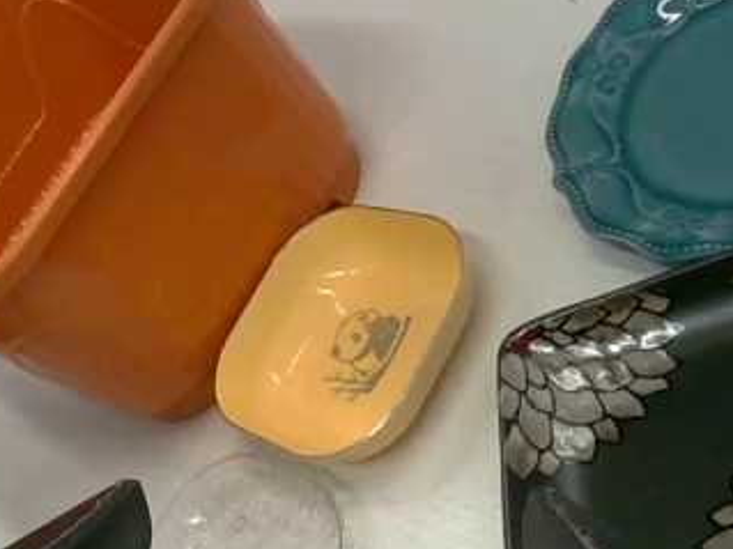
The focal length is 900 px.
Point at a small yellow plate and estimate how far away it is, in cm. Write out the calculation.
Location: (338, 345)
Endpoints: (286, 446), (408, 215)
Apparent span = sqrt((408 - 286)^2 + (446 - 215)^2) = 261 px
True span: about 14.0 cm
Depth = focal length * true span / apparent span = 900 * 14.0 / 261 = 48.3 cm
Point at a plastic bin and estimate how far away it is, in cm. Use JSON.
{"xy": [74, 184], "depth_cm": 43.2}
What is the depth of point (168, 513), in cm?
53.9
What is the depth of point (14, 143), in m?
0.76
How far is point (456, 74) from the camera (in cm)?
57.1
